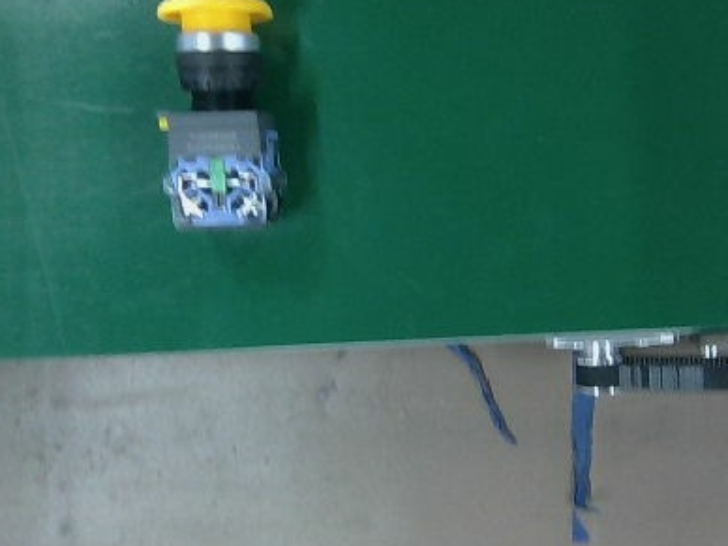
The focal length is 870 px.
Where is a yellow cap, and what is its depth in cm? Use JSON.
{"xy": [209, 12], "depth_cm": 30.5}
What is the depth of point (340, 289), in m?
0.330
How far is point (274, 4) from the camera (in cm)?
32.5
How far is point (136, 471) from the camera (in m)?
0.411
